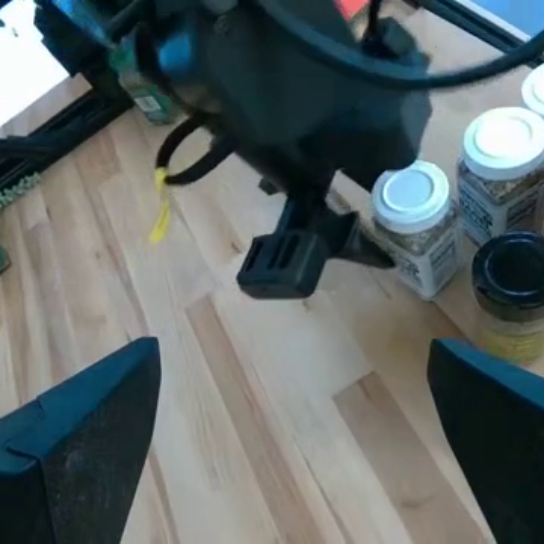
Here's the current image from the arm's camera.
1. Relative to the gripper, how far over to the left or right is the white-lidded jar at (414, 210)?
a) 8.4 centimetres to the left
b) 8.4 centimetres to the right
b) 8.4 centimetres to the right
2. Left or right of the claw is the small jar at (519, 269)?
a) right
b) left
a) right
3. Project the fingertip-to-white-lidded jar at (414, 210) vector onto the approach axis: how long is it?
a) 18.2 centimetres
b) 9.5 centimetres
a) 18.2 centimetres
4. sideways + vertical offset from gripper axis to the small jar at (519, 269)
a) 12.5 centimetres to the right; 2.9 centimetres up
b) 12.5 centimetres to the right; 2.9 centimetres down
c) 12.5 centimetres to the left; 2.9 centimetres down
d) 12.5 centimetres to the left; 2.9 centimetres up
b) 12.5 centimetres to the right; 2.9 centimetres down
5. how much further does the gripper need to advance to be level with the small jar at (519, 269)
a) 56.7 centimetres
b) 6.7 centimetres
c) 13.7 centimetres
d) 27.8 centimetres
c) 13.7 centimetres
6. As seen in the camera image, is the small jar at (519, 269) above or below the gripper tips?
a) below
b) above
b) above
